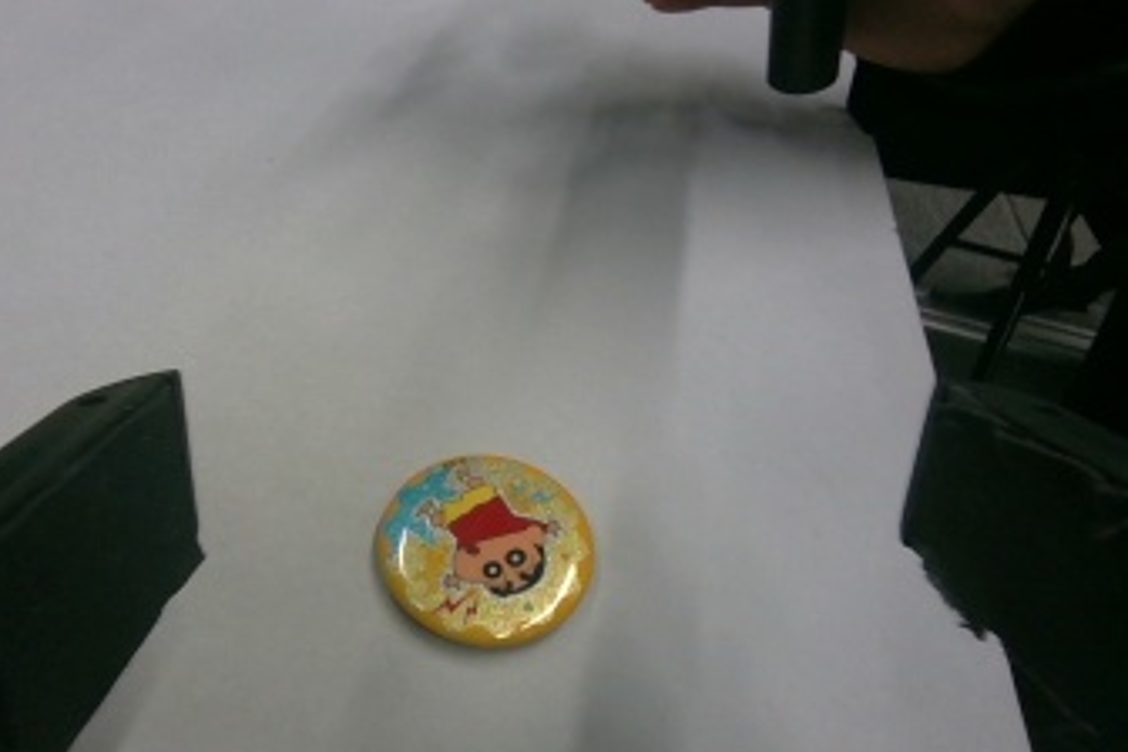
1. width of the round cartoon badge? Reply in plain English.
The breadth of the round cartoon badge is about 4.4 cm.
